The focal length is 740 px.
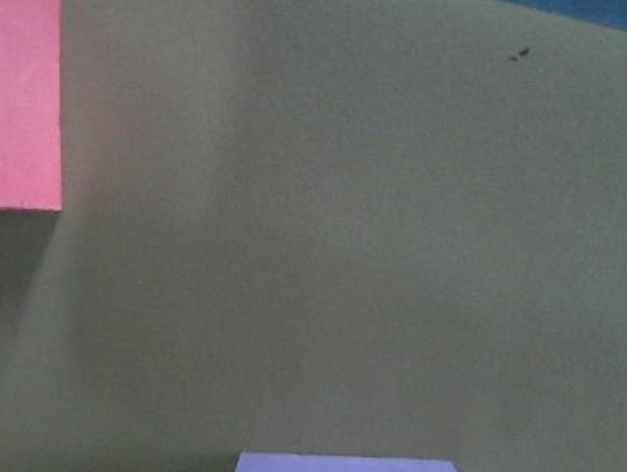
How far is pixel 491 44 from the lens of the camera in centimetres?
20.6

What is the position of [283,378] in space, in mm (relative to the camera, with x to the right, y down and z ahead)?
(-9, 41, 210)

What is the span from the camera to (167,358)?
21.0cm

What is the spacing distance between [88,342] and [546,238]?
5.20 inches

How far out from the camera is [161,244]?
0.209 metres

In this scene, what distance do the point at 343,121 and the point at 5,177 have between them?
9.0 cm

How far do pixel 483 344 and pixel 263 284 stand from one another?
0.209ft

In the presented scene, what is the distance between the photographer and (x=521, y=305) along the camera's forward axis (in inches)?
8.22

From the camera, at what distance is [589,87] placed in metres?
0.207

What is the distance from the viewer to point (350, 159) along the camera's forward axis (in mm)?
208

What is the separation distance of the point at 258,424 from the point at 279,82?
0.097 metres

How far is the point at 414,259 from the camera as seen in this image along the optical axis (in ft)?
0.684

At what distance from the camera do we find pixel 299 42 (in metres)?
0.207

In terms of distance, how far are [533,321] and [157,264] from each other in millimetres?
106

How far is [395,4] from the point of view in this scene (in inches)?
8.12

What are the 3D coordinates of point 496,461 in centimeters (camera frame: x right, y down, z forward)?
(5.2, 6.4, 21.1)

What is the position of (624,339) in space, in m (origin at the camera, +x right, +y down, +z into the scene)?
(0.086, 0.029, 0.209)

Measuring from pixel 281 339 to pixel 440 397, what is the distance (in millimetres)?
48
